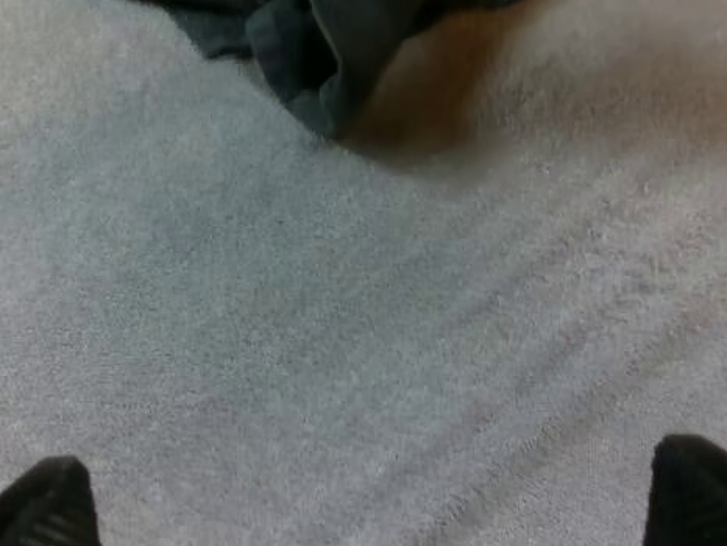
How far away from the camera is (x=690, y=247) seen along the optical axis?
488mm

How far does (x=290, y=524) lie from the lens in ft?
1.256

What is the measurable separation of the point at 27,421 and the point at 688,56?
0.426 metres

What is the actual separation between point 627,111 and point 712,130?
0.153 ft

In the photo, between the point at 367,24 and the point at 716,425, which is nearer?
the point at 716,425

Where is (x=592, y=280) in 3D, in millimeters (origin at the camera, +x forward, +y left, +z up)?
(471, -112, -3)

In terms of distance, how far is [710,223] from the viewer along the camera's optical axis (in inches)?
19.62

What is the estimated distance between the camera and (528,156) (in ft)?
1.703

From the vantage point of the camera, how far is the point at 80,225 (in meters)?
0.473

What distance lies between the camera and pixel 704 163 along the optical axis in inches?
20.68

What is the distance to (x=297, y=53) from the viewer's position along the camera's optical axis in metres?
0.524

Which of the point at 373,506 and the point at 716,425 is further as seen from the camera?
the point at 716,425

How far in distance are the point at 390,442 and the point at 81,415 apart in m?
0.134

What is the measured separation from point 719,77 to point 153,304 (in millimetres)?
356

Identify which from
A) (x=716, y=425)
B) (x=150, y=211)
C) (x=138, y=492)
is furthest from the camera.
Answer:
(x=150, y=211)

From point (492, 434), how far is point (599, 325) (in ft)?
0.270

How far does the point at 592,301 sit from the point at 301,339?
0.142 m

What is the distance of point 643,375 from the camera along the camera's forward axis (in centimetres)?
44.0

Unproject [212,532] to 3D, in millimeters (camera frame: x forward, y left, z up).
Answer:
(379, 60, -104)

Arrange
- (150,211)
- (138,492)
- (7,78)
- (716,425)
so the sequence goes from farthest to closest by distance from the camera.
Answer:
(7,78)
(150,211)
(716,425)
(138,492)

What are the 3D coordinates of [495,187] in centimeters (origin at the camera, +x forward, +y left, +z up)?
(50.4, -6.9, 4.5)

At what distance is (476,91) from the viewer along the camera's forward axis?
549mm
